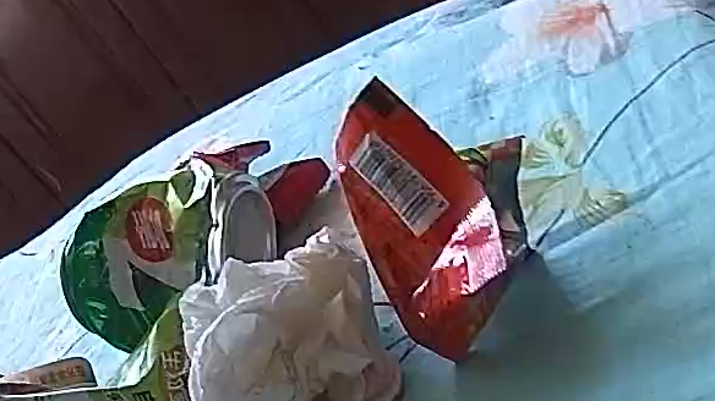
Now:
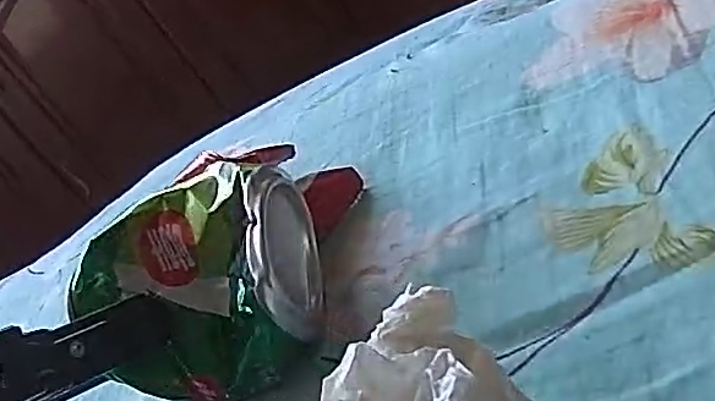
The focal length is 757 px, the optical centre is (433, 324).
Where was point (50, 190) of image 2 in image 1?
[24, 185]
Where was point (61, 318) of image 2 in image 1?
[55, 289]
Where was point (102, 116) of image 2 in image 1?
[74, 114]
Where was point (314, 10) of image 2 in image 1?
[281, 11]
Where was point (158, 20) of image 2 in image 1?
[130, 20]
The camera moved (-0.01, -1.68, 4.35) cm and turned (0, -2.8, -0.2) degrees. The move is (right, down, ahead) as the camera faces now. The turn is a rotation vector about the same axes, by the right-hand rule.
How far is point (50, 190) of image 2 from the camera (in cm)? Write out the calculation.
Match in image 1: (24, 185)
Lens distortion: too large to triangulate
Depth by eye ≈ 139.2 cm
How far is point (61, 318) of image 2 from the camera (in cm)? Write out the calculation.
Match in image 1: (55, 289)
Lens distortion: too large to triangulate
Depth by eye ≈ 37.9 cm
